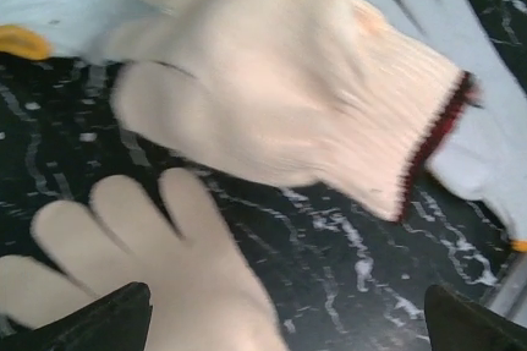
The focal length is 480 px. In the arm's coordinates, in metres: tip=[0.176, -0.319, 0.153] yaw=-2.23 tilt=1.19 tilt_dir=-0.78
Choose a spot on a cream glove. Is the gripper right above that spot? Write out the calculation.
Cream glove: pixel (283, 83)
Going straight down, the gripper lands at: (221, 333)
Error right in the picture ≈ -0.001 m
Error up in the picture ≈ 0.079 m
Picture right, in the arm's axes = (cos(yaw), sin(yaw)) = (cos(-2.23), sin(-2.23)) = (-0.612, -0.790)
Picture up, in the arm's axes = (-sin(yaw), cos(yaw)) = (0.790, -0.612)
Move = error right × picture right + error up × picture up = -0.001 × (-0.612, -0.790) + 0.079 × (0.790, -0.612) = (0.063, -0.048) m
Target = tip + move = (0.176, -0.319) + (0.063, -0.048) = (0.239, -0.367) m
Distance to move = √(0.063² + (-0.048)²) = 0.079 m
Lined up (within 0.02 m)? 0.079 ≥ 0.02, so no
